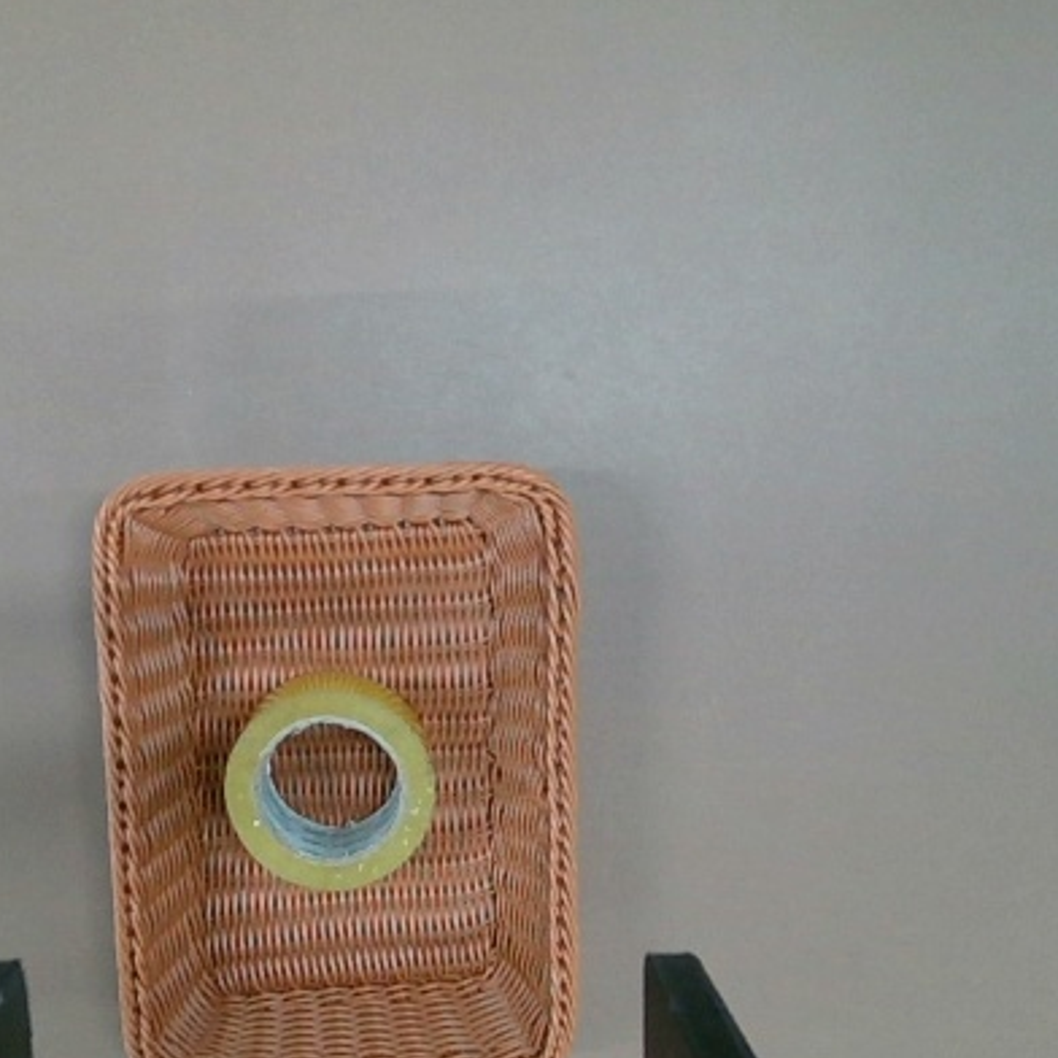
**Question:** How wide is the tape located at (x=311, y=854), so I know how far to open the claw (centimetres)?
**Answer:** 11.0 cm

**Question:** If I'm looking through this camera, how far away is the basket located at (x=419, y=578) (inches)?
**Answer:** 22.8 in

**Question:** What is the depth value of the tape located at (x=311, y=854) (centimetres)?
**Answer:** 56.4 cm

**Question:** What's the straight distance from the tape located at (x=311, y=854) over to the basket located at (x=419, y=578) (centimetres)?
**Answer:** 16.1 cm

